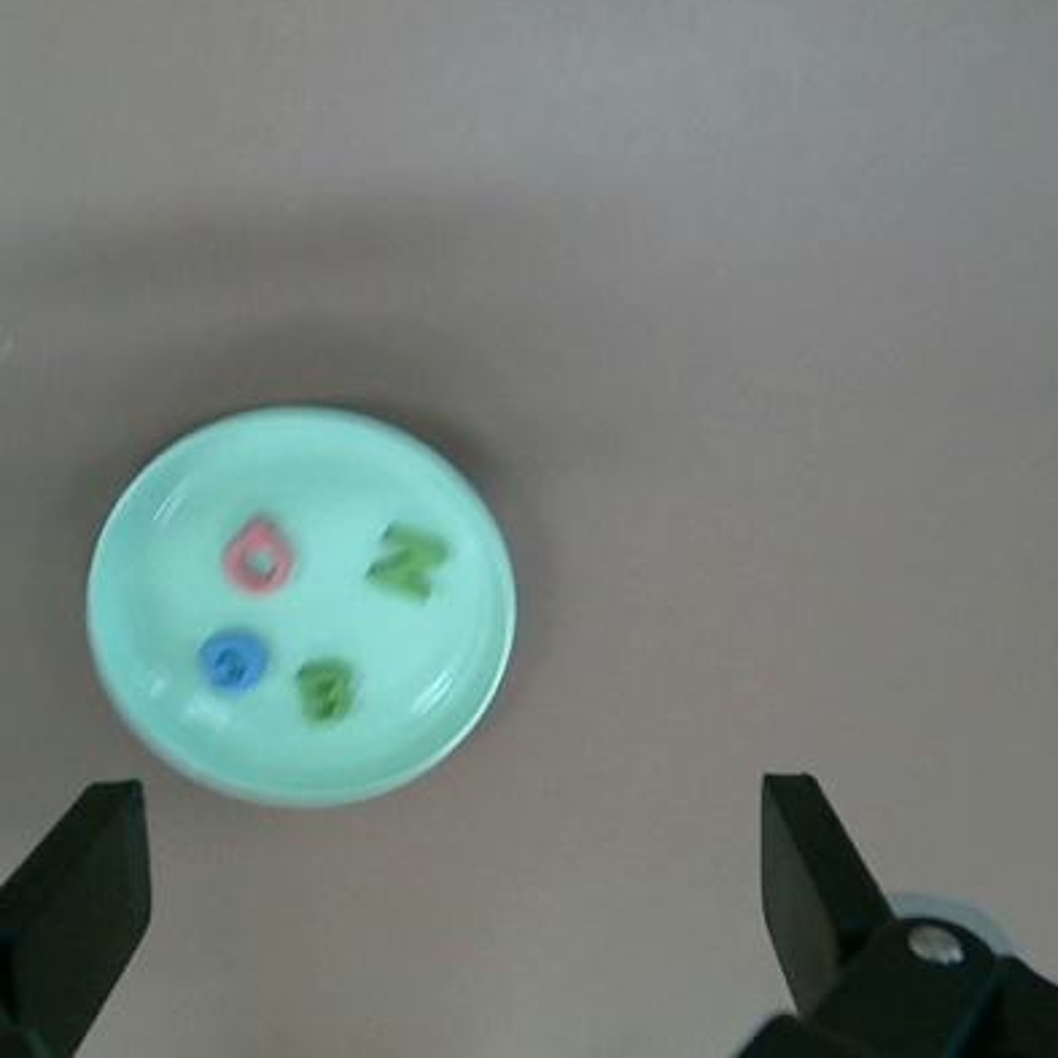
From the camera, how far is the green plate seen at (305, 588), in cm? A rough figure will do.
51 cm
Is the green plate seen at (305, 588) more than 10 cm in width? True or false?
True
